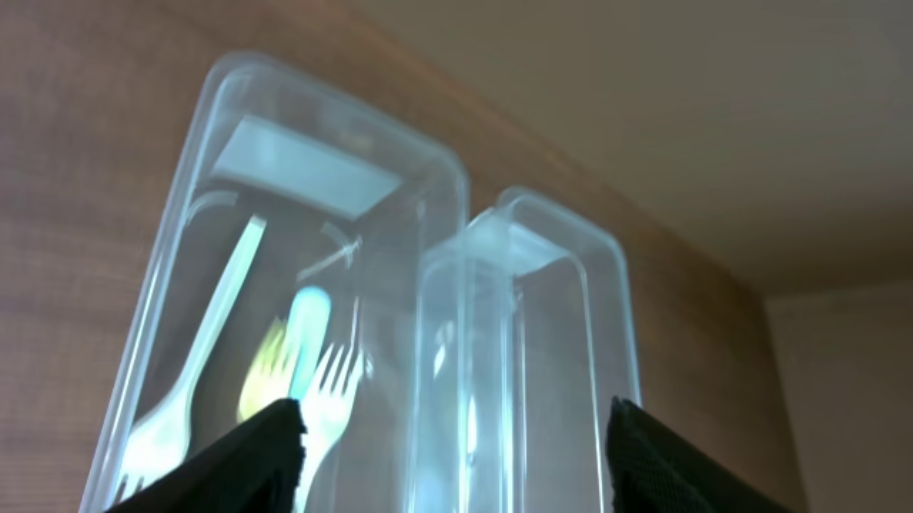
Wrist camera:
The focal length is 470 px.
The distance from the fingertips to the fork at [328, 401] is 20.0 cm.
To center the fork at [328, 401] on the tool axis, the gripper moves 7.6 cm left and 12.4 cm down.
